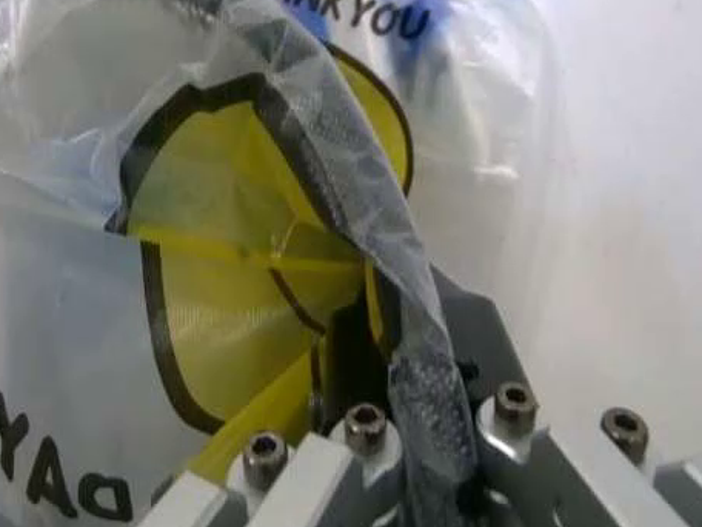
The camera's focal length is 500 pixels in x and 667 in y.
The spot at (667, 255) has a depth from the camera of 367 mm.
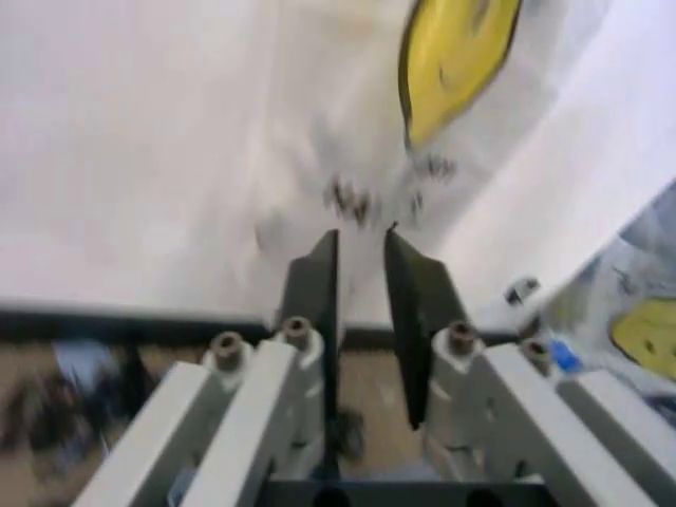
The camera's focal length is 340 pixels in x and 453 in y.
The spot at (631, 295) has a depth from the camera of 567 mm.
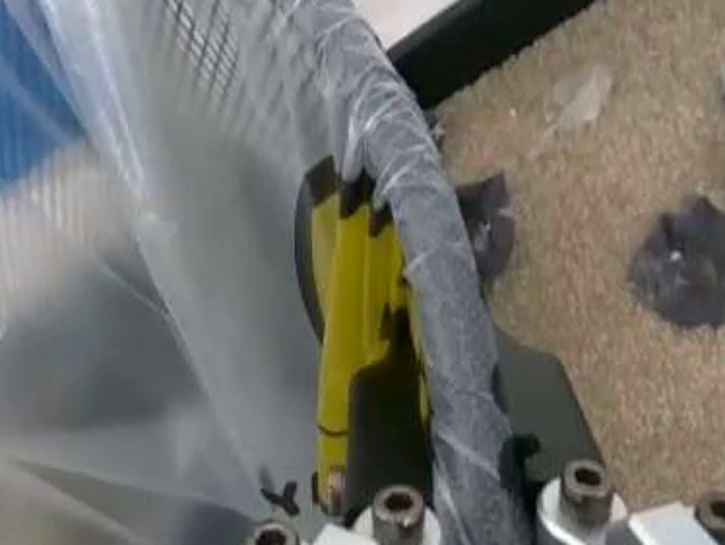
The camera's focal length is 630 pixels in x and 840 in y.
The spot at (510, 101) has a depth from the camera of 438 mm.
